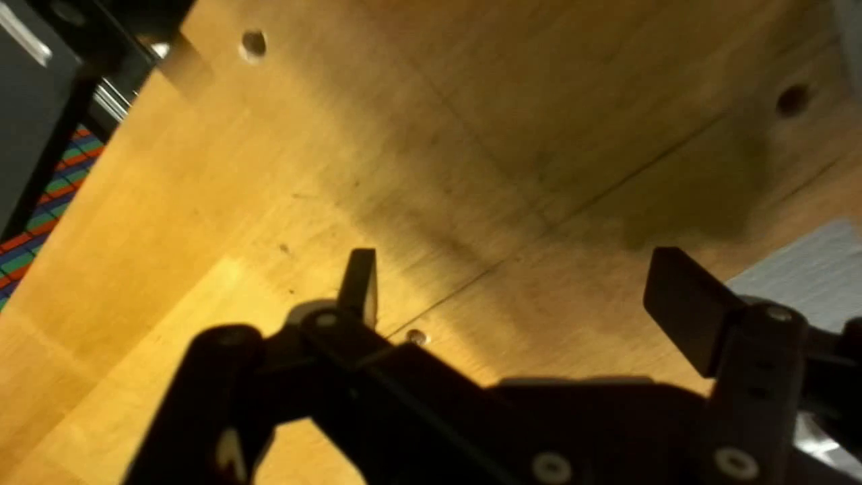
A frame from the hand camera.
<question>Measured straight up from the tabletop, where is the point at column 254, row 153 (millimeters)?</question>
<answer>~0 mm</answer>
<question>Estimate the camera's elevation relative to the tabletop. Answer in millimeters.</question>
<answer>~168 mm</answer>
